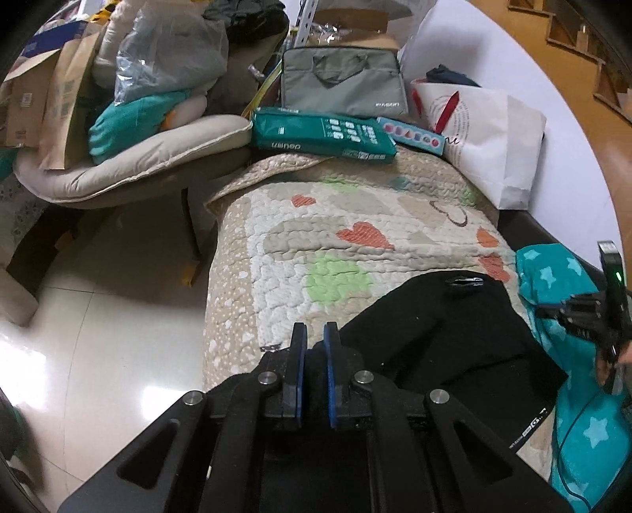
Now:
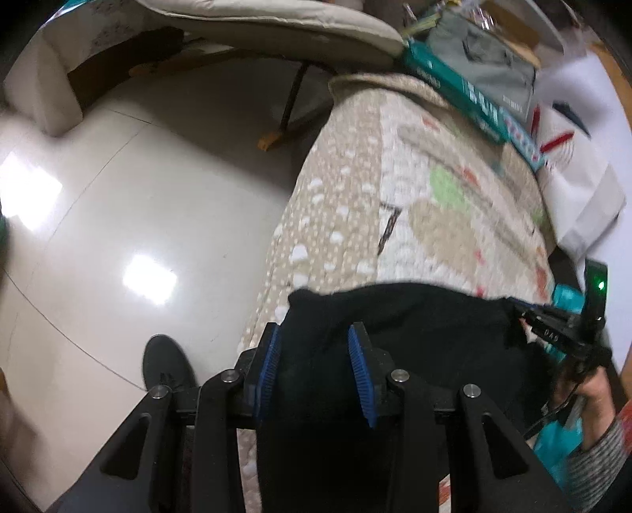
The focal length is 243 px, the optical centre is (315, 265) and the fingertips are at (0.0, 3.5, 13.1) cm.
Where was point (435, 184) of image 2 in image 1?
[315, 285]
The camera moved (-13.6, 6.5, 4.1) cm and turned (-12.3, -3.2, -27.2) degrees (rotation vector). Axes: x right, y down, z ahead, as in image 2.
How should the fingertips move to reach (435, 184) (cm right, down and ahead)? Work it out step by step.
In image 1: (315, 285)
Lens distortion: too large to triangulate
Depth by eye ≈ 27.9 cm
Right of the camera ≈ 15.8 cm
Down from the camera ≈ -10.6 cm
From the fingertips = (right, down, depth) - fingertips = (15.8, -10.6, 27.9) - (0.0, 3.5, 13.1) = (15.8, -14.1, 14.8) cm
Would closing now pinch that exact spot? no
